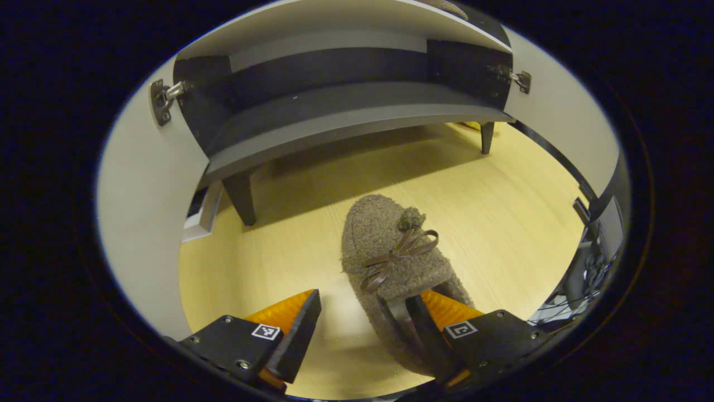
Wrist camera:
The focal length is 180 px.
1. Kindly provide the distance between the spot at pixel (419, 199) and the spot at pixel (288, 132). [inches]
Around 7.7 inches
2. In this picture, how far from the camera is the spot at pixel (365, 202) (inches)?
Around 6.2 inches
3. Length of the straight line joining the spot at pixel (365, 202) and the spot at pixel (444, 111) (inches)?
Around 7.2 inches
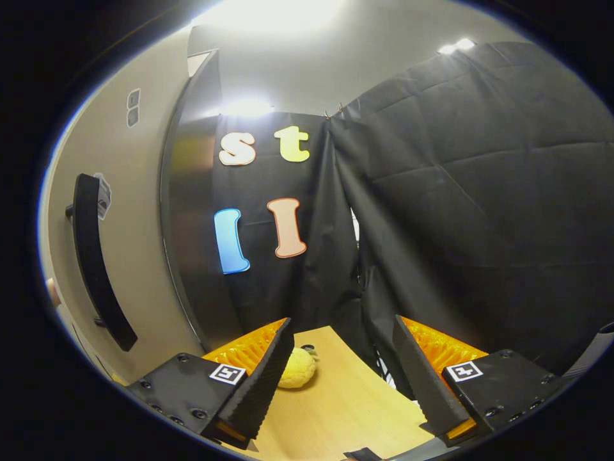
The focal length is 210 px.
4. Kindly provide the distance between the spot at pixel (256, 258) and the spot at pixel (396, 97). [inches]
Around 40.0 inches
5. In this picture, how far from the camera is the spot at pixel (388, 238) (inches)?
Around 31.3 inches
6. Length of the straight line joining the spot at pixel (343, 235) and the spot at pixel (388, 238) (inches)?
Around 11.0 inches
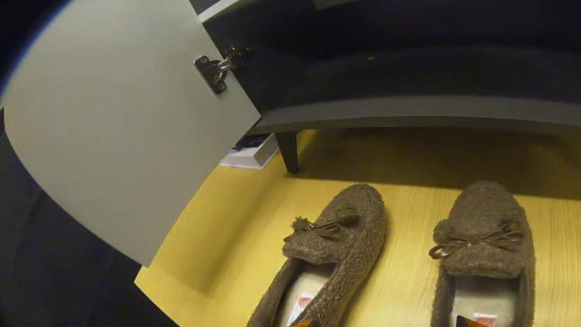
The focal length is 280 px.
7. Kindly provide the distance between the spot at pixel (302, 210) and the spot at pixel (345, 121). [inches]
Around 6.1 inches
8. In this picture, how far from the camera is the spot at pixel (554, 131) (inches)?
Around 5.8 inches
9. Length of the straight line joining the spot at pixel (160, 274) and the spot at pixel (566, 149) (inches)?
Around 27.1 inches
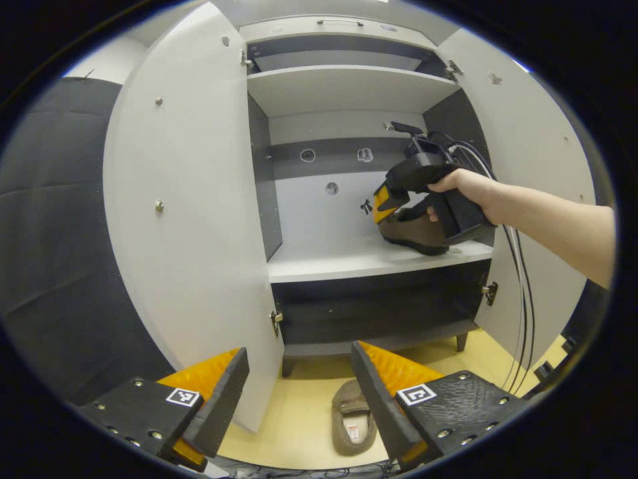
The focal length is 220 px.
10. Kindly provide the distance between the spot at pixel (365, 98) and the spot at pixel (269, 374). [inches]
Around 31.3 inches
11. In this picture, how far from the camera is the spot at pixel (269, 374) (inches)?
Around 12.1 inches
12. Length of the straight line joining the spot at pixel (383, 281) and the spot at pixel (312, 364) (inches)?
Around 14.5 inches
